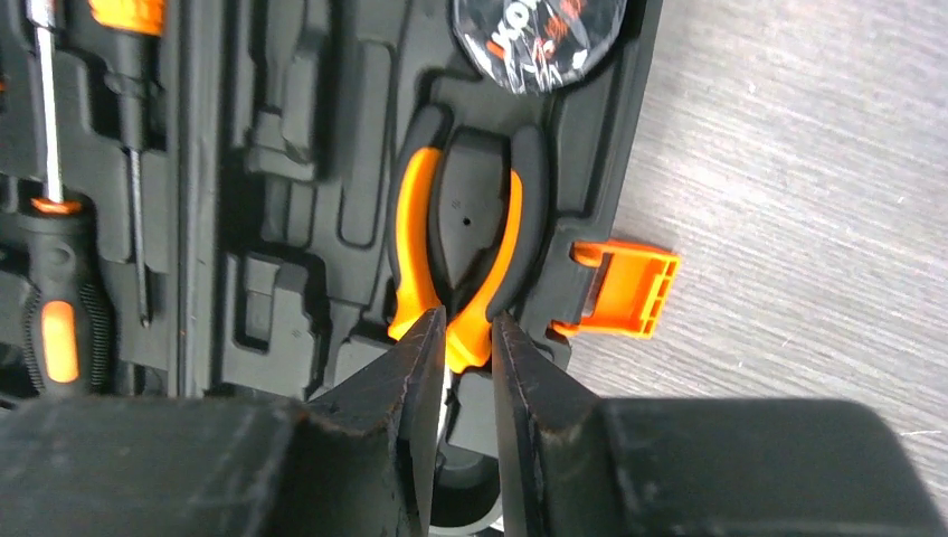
To push the orange latch off the nearer of the photo's left and right edges, which side of it do I poke, right or left? Return JSON.
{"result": "left"}
Sweeping sideways from the photo's centre, which direction gets you to the orange latch before you hit the edge, right or left? Return JSON.
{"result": "right"}
